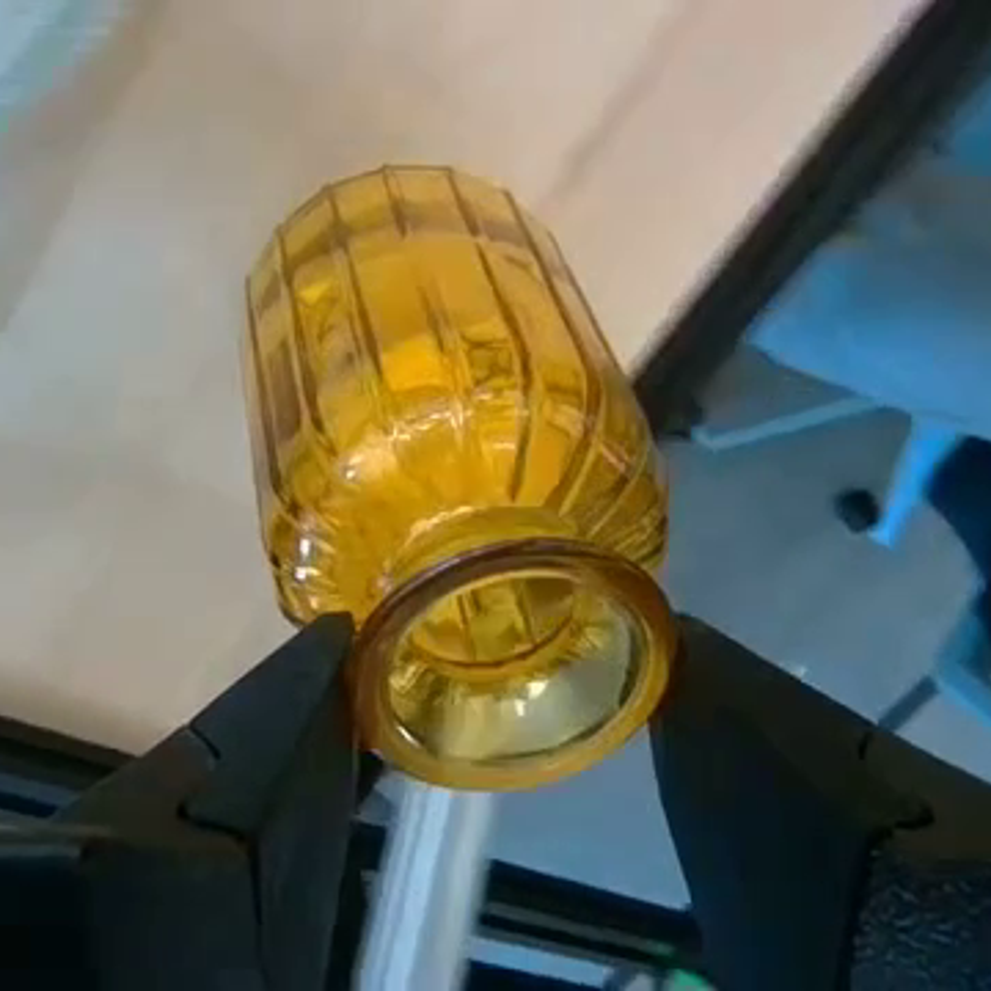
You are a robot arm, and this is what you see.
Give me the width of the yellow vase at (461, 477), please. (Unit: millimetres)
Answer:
It measures about 50 mm.
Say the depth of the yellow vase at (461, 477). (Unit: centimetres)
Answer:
Its depth is about 10.5 cm.
